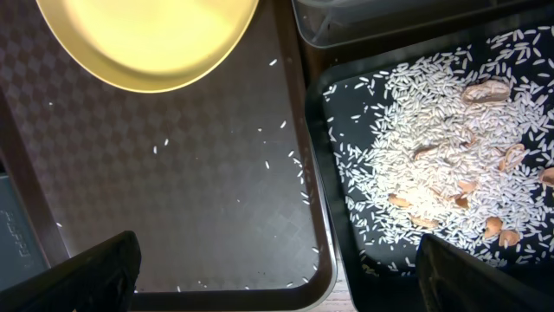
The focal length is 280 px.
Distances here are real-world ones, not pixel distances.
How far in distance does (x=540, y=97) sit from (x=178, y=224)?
29.3cm

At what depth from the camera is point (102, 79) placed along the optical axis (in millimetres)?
220

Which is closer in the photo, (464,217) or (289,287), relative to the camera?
(464,217)

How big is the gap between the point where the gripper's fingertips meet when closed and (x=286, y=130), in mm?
136

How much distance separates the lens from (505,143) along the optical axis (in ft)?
0.618

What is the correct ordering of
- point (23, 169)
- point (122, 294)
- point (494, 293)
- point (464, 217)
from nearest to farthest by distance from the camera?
point (494, 293), point (122, 294), point (464, 217), point (23, 169)

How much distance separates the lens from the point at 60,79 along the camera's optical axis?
25.0 cm

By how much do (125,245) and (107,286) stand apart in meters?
0.012

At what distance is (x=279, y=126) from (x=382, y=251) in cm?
13.2

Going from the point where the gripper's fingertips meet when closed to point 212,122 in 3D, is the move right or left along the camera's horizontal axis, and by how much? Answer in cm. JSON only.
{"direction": "left", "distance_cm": 5.1}

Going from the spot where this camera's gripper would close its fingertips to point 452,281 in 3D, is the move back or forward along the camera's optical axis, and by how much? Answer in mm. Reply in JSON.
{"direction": "back", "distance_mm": 18}

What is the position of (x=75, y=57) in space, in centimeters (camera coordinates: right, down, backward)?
(-15.7, -7.7, -21.9)

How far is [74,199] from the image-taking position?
0.282 meters

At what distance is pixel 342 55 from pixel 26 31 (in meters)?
0.273

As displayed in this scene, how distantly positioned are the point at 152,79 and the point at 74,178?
0.140 metres

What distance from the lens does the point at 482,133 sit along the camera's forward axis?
189mm

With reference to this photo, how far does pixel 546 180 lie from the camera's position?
0.624 ft

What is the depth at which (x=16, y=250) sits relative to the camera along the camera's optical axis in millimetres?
275

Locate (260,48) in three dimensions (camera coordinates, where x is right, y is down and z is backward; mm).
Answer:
(-11, -79, -208)

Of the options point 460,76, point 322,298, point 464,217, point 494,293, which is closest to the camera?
point 494,293

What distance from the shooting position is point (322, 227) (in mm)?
234

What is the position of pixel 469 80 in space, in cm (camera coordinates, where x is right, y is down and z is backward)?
(13.0, -4.9, -18.5)

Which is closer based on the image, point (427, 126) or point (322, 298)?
point (427, 126)

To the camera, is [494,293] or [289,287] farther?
[289,287]

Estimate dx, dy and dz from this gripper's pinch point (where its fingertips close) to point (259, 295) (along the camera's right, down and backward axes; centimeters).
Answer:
(-1.4, 9.7, -16.8)

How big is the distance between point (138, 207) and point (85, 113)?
0.099 meters

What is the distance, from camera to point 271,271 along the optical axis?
256 millimetres
